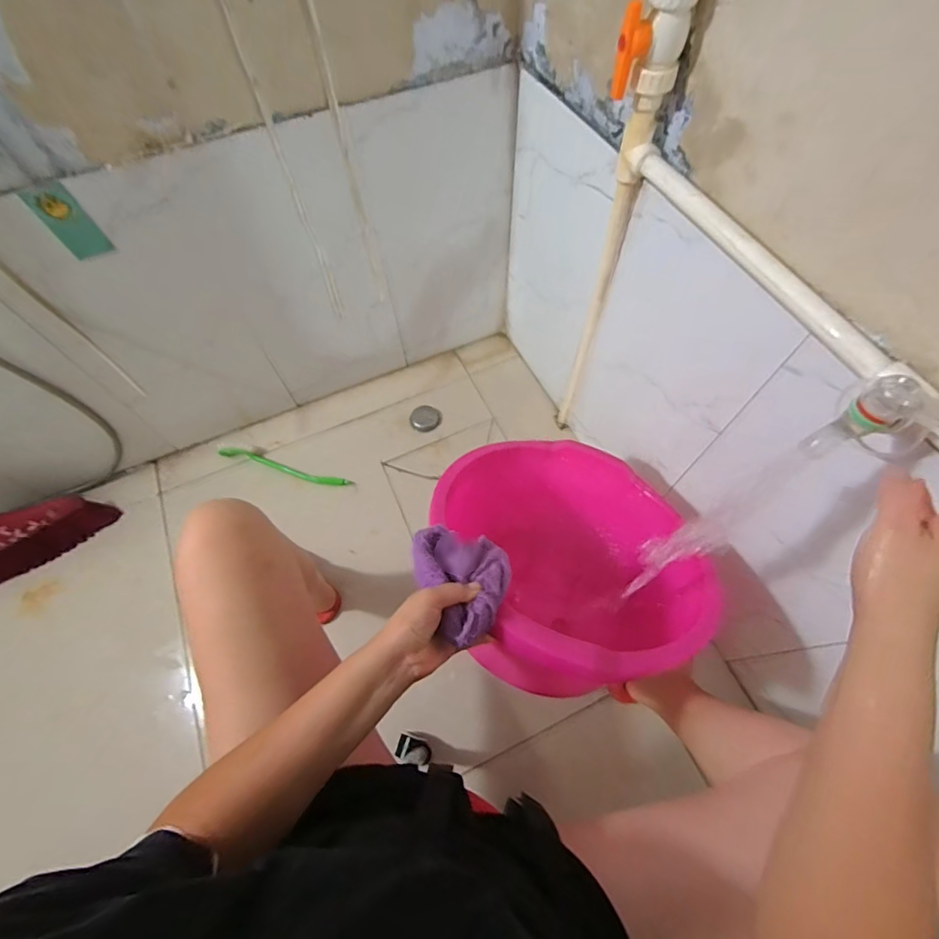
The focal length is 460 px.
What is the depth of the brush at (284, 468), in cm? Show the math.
Edges: (219, 448), (349, 486)
Physical size across the view: about 32.3 cm
Size in pixels = sqrt((349 - 219)^2 + (486 - 448)^2) = 135 px
Depth = focal length * physical size / size in pixels = 460 * 32.3 / 135 = 110.1 cm
